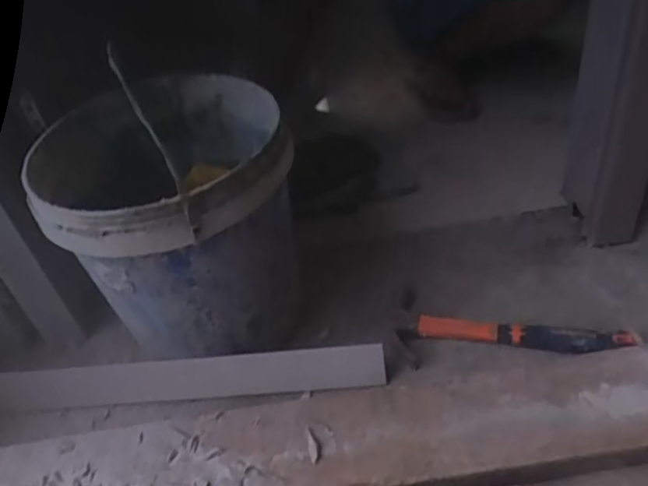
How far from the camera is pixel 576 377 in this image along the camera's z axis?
63.9 cm

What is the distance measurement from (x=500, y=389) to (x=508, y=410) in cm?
3.6

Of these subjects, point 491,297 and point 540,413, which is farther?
point 491,297

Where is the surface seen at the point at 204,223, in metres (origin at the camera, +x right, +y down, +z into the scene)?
(-0.121, -0.019, 0.562)

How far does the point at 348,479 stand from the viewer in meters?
0.574

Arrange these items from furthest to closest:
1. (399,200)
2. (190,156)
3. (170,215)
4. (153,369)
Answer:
(399,200)
(190,156)
(153,369)
(170,215)

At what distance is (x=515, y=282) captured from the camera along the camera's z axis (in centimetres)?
84.5

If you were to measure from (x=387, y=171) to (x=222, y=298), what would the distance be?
52.5 cm

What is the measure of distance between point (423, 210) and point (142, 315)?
20.59 inches

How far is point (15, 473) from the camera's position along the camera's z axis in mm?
618

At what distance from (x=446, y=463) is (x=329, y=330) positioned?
27.1cm

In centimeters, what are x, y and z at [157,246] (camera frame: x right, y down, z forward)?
(-16.7, 0.4, 55.9)

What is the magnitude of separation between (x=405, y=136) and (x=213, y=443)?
734 mm

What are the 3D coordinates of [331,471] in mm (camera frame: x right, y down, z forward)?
(8, 239, 582)

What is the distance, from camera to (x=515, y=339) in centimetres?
73.6

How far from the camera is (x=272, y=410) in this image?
644 mm

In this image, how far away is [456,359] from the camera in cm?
74.5

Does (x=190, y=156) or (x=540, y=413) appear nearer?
(x=540, y=413)

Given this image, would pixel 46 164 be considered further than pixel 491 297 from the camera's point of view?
No

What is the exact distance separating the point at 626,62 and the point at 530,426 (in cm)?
49.5

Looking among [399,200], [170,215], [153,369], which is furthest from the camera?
[399,200]

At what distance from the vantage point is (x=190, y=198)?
0.544 m

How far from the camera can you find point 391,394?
0.643m
